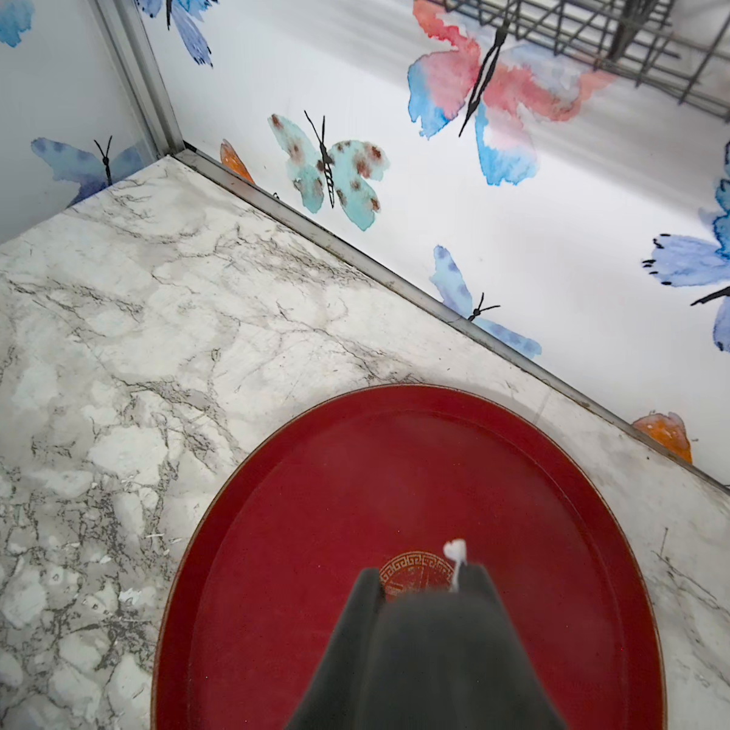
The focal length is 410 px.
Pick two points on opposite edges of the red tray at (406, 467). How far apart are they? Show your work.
Actual size ≈ 29.8 cm
Edges: (184, 557), (632, 557)
Apparent size = 632 - 184 = 448 px
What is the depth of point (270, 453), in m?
0.299
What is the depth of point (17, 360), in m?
0.338
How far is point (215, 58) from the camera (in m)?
0.416
